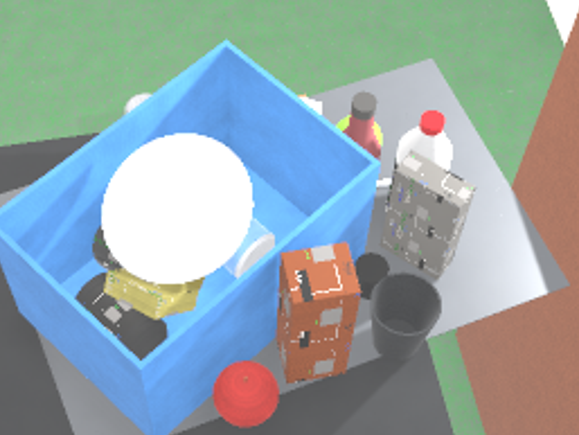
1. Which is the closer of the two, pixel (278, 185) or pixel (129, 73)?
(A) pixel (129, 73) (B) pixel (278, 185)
B
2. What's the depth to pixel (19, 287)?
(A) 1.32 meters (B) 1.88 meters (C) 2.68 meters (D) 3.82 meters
A
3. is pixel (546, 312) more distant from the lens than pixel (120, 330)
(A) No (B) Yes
B
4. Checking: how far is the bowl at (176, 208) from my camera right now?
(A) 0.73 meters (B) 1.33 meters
B
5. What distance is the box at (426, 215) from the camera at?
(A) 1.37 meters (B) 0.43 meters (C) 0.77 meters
A
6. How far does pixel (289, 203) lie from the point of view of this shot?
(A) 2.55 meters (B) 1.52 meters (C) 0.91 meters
B
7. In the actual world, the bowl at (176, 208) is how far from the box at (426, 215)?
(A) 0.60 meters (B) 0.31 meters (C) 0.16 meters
B
